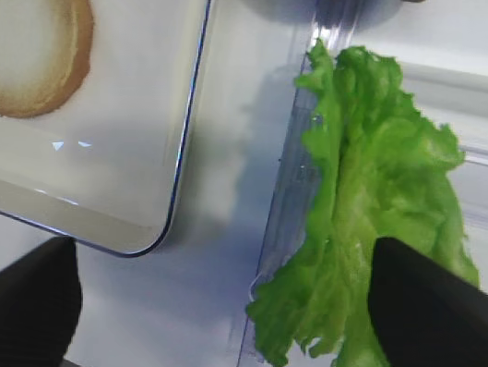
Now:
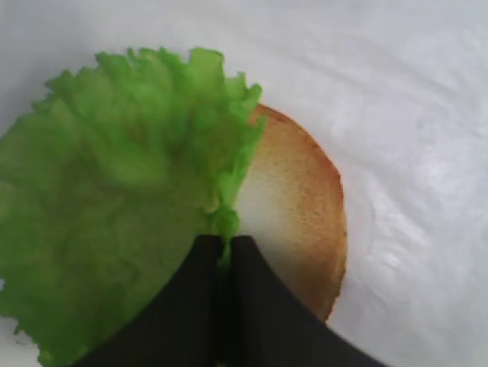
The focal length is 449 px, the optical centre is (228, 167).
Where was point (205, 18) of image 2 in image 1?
out of view
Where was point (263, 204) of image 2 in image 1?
out of view
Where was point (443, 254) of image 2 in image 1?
out of view
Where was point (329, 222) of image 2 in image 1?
out of view
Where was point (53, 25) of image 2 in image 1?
out of view
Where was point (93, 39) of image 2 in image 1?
out of view
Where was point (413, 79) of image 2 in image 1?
out of view
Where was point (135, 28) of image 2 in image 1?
out of view
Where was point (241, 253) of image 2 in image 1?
on the gripper
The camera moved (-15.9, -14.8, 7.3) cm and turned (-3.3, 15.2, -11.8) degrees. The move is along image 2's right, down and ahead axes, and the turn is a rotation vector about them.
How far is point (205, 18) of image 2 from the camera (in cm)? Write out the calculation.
Match in image 1: out of view, so can't triangulate
Depth: about 14.9 cm
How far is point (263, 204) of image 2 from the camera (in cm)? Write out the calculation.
Match in image 1: out of view, so can't triangulate
Depth: about 13.9 cm
